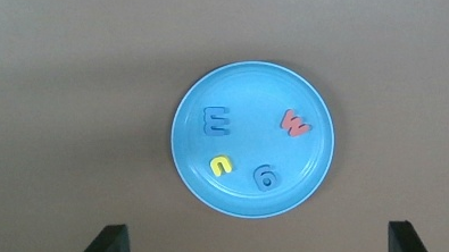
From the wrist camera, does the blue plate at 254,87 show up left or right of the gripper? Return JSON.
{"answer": "left"}

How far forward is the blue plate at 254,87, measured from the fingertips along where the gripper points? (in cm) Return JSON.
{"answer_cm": 38.2}

